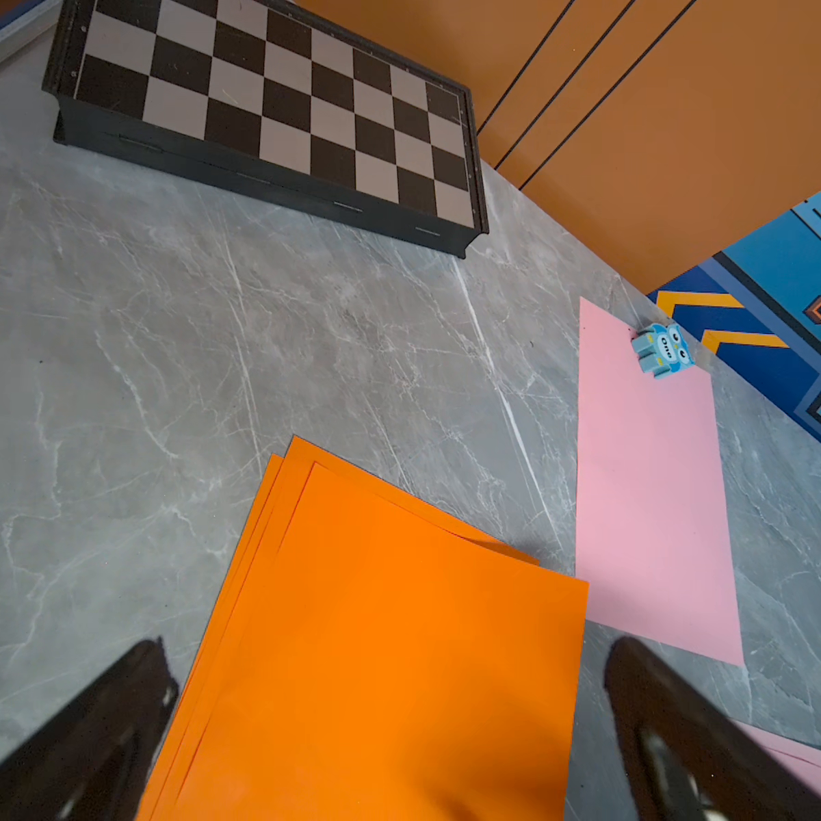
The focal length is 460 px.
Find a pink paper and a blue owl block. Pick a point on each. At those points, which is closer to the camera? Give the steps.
Pink paper: pixel (653, 554), depth ≈ 41.7 cm
Blue owl block: pixel (658, 346), depth ≈ 48.9 cm
Comparison: 41.7 < 48.9
Answer: pink paper
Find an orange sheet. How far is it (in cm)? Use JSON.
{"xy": [398, 688], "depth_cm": 28.4}
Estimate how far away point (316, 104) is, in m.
0.350
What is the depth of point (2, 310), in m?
0.254
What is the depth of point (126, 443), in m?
0.261
